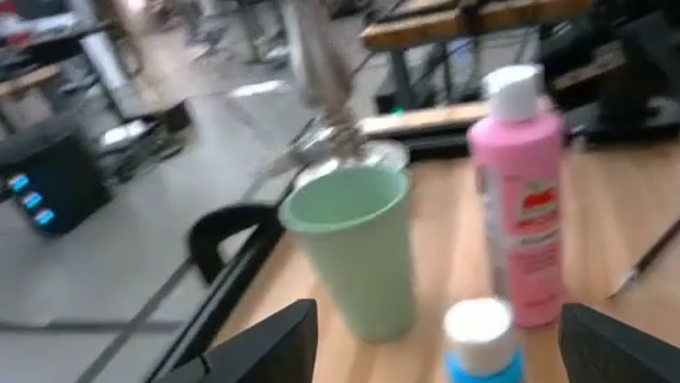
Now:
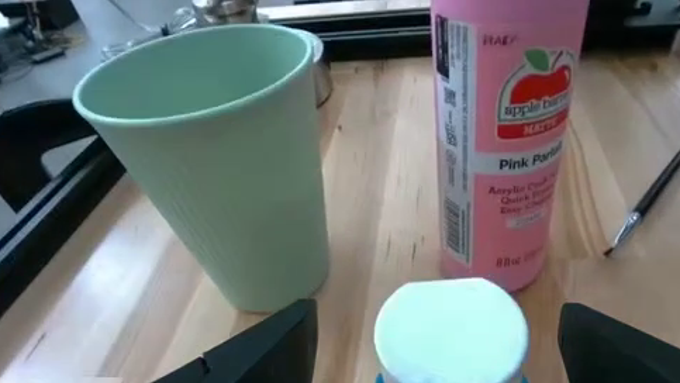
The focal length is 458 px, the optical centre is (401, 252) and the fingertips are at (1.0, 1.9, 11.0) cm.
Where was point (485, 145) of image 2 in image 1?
[510, 232]
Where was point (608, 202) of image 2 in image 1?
[618, 262]
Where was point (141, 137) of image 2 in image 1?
[324, 241]
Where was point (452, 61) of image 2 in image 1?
[488, 187]
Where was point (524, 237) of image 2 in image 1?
[541, 288]
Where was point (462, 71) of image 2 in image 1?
[494, 193]
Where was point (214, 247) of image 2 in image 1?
[350, 299]
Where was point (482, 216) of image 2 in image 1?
[513, 274]
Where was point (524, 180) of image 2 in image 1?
[537, 252]
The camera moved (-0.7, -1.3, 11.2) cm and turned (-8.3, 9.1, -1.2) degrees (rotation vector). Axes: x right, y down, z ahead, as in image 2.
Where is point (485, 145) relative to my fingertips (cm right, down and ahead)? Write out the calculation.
Same point in image 1: (510, 232)
Lens distortion: small
With the camera's turn undone = (510, 232) rotated by (8.3, -9.1, 1.2) degrees = (437, 167)
Parallax in x = 437 − 485 = -48 px
Pixels from centre = 437 − 401 = 36 px
Depth = (focal length × move right − pixels from centre × move ahead) / parallax = (458 × (-0.7) − 36 × 11.2) / (-48) = (-320.6 − 403.2) / (-48) = -723.8 / (-48) = 15.1 cm
Right of the camera = (x − centre x) × depth / focal length = (485 − 401) × 15.1 / 458 = 2.8 cm
Down from the camera = (y − centre y) × depth / focal length = (145 − 252) × 15.1 / 458 = -3.5 cm
From the fingertips = (right, down, depth) − fingertips = (2.8, -3.5, 15.1) − (1.0, 1.9, 11.0) = (1.8, -5.4, 4.1) cm
Between the fingers? no
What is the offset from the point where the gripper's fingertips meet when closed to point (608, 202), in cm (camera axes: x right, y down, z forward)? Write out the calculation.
Same point in image 1: (618, 262)
Lens distortion: small
With the camera's turn undone = (618, 262) rotated by (8.3, -9.1, 1.2) degrees = (536, 200)
Parallax in x = 536 − 608 = -72 px
Pixels from centre = 536 − 401 = 135 px
Depth = (focal length × move right − pixels from centre × move ahead) / parallax = (458 × (-0.7) − 135 × 11.2) / (-72) = (-320.6 − 1512) / (-72) = -1832.6 / (-72) = 25.5 cm
Right of the camera = (x − centre x) × depth / focal length = (608 − 401) × 25.5 / 458 = 11.5 cm
Down from the camera = (y − centre y) × depth / focal length = (202 − 252) × 25.5 / 458 = -2.8 cm
From the fingertips = (right, down, depth) − fingertips = (11.5, -2.8, 25.5) − (1.0, 1.9, 11.0) = (10.5, -4.7, 14.5) cm
Between the fingers? no
